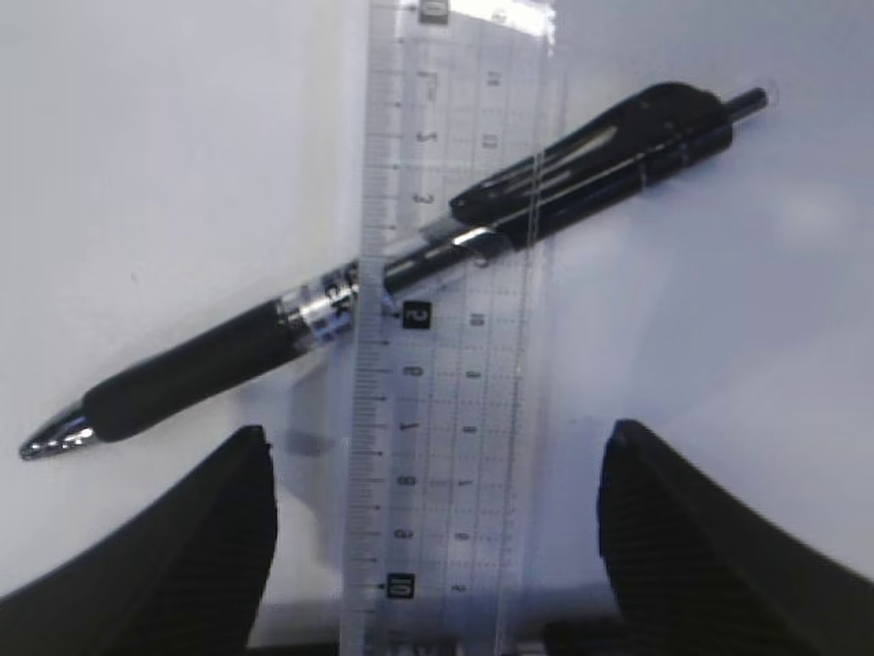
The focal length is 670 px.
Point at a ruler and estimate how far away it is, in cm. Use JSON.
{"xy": [462, 103], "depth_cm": 12.3}
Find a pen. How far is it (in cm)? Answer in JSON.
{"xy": [675, 123], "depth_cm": 11.7}
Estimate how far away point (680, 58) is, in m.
0.124
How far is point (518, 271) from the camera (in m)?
0.124
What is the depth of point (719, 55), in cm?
12.4
